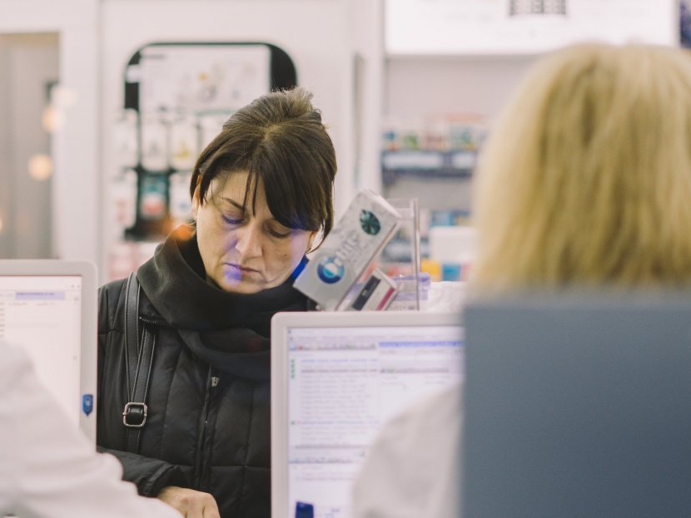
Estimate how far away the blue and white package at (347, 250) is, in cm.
169.2
